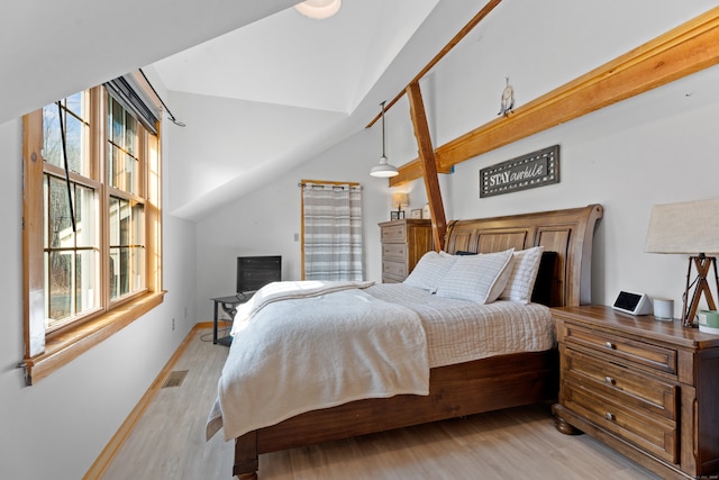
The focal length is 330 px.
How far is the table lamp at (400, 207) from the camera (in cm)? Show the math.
Edges: (400, 192), (400, 219)
Actual size ≈ 41.4 cm
Size in pixels = 219 - 192 = 27 px
Depth = focal length × actual size / size in pixels = 330 × 41.4 / 27 = 506.0 cm
